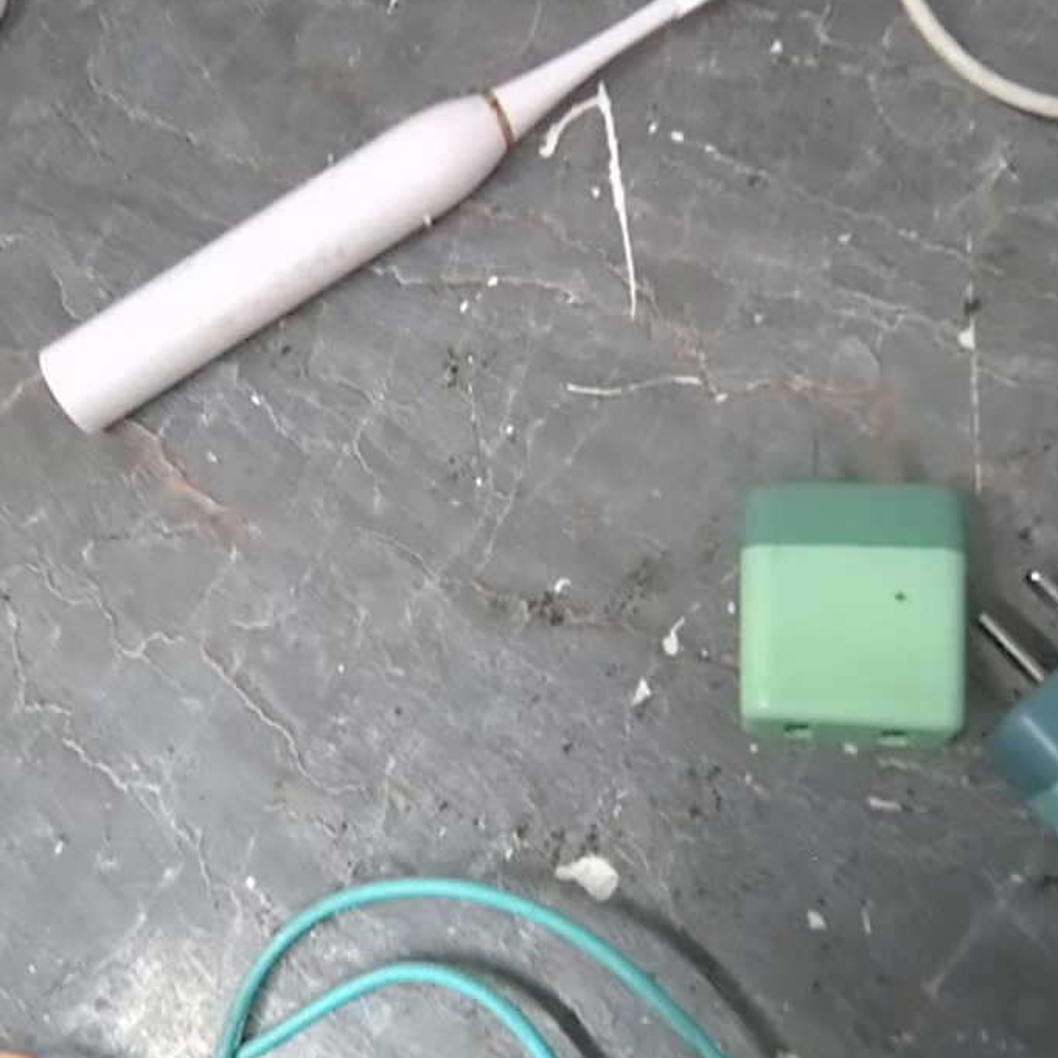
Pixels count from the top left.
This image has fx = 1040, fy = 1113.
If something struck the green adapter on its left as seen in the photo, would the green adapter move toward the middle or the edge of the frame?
the edge
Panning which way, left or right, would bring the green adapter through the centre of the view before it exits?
right
